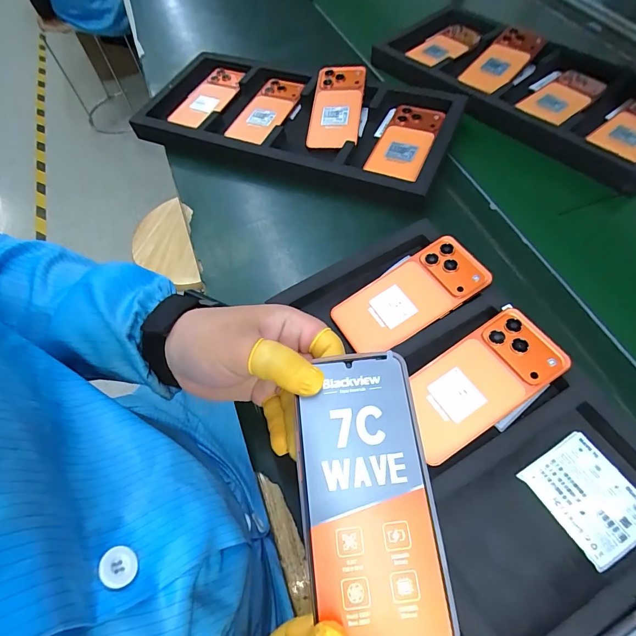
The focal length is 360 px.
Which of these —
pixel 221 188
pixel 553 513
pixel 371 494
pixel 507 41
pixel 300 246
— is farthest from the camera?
pixel 507 41

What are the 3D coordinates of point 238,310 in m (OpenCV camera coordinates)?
(-0.058, -0.006, 0.265)

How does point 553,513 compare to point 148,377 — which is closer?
point 148,377

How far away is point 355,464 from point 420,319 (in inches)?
7.73

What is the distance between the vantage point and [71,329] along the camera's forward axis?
0.27 m

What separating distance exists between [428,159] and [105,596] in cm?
53.0

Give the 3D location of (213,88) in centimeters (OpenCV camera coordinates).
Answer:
(-17.6, -38.5, 61.0)

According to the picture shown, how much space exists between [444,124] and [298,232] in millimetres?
276

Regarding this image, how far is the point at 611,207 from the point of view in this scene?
0.49 metres

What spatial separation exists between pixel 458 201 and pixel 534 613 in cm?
42.4

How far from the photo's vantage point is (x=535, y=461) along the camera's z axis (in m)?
0.32

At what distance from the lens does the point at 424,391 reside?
0.35 m

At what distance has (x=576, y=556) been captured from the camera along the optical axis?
11.38 inches

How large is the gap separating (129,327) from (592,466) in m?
0.40

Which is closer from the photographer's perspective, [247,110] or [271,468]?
[271,468]

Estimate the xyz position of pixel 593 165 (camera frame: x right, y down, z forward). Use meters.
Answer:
(0.377, -0.209, 0.496)

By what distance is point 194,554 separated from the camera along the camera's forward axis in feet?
0.72

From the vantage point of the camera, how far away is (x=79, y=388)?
25.9 centimetres

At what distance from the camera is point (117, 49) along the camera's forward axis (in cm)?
138.3

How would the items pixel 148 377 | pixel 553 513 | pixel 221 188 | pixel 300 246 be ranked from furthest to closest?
pixel 221 188, pixel 300 246, pixel 553 513, pixel 148 377

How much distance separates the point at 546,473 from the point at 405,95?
1.751 feet

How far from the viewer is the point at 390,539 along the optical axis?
0.682 ft
